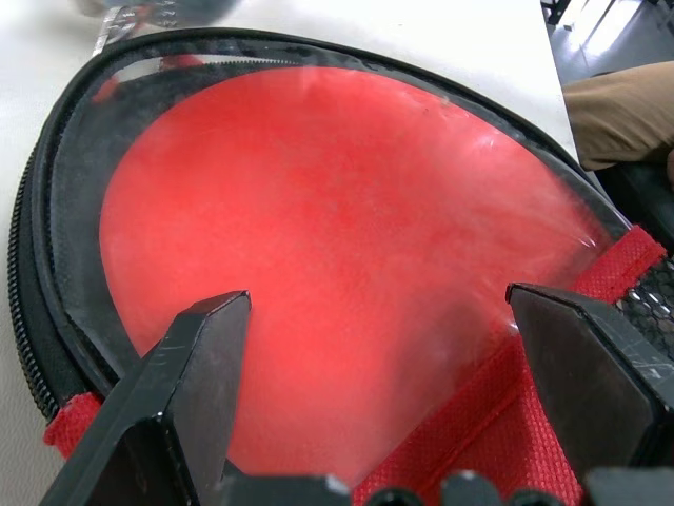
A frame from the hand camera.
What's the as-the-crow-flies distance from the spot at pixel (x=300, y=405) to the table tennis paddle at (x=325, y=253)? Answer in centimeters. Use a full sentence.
The distance from the spot at pixel (x=300, y=405) to the table tennis paddle at (x=325, y=253) is 4.4 cm.
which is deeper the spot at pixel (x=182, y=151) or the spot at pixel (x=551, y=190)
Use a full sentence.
Out of the spot at pixel (x=182, y=151) and the spot at pixel (x=551, y=190), the one further from the camera is the spot at pixel (x=551, y=190).
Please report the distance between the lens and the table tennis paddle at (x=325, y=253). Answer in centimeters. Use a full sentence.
The table tennis paddle at (x=325, y=253) lies at roughly 12.5 cm from the camera.
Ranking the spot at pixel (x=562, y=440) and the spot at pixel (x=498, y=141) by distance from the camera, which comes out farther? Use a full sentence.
Comparing how far the spot at pixel (x=562, y=440) and the spot at pixel (x=498, y=141) are from the camera, the farther is the spot at pixel (x=498, y=141).
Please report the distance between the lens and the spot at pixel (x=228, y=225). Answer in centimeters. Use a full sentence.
From where the picture was taken, the spot at pixel (x=228, y=225) is about 12.2 cm away.
